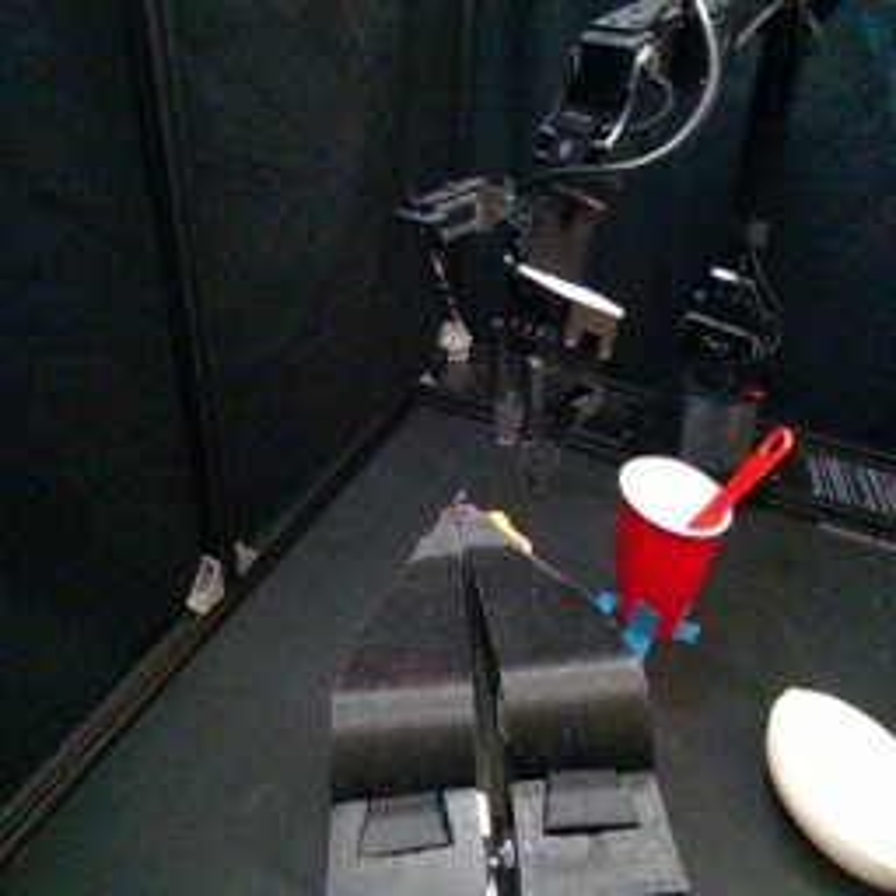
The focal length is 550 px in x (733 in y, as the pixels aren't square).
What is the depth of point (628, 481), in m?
0.48
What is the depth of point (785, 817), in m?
0.38
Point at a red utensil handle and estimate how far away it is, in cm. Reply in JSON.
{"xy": [708, 519], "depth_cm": 45.1}
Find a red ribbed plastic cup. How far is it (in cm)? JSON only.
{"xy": [659, 565], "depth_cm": 44.8}
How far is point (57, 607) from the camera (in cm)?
37.8
